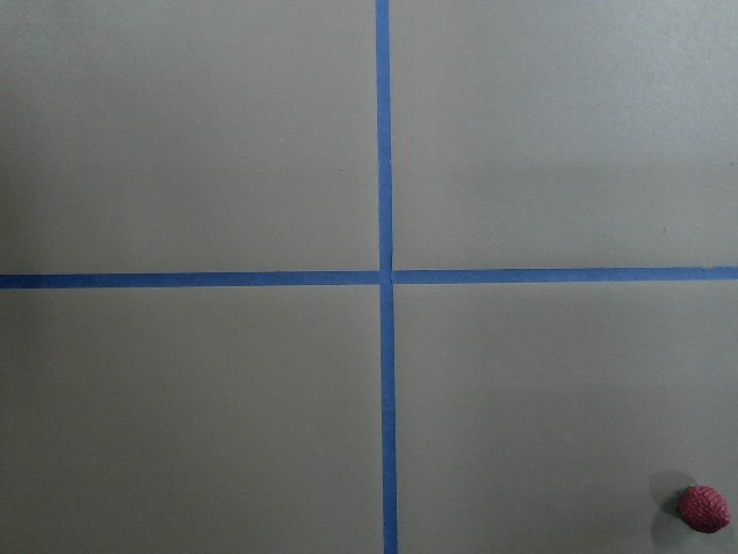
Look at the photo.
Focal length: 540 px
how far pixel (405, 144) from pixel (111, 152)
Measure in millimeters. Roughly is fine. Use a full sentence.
Taking depth into account, pixel (405, 144) and pixel (111, 152) are 211 mm apart.

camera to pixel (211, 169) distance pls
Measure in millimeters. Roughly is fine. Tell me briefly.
Pixel (211, 169) has a depth from the camera of 385 mm.

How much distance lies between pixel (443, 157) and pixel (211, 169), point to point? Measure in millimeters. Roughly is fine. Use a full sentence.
In the real scene, pixel (443, 157) and pixel (211, 169) are separated by 167 mm, point to point.

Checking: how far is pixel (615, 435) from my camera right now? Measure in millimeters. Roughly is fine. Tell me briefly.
In camera coordinates, pixel (615, 435) has a depth of 385 mm.

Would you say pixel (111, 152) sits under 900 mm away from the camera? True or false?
True.

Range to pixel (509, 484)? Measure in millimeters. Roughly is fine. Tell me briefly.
The range from the camera to pixel (509, 484) is 382 mm.

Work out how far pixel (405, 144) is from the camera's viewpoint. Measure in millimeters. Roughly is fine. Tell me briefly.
Pixel (405, 144) sits 389 mm from the camera.

